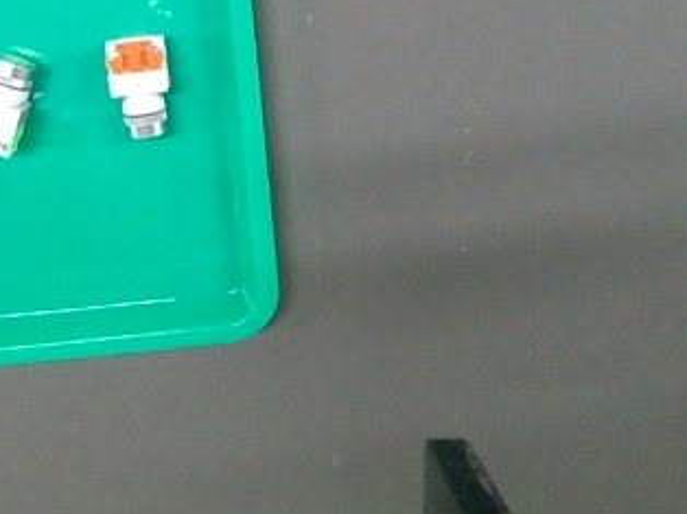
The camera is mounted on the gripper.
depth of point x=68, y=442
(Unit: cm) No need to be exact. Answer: 63 centimeters
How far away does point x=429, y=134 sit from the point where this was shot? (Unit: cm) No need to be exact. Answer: 59 centimeters
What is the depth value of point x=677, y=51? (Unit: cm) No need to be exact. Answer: 59 centimeters
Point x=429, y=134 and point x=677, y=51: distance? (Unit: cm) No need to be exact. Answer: 17 centimeters
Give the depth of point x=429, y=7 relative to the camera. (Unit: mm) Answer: 557 millimeters
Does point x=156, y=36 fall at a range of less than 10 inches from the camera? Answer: Nope
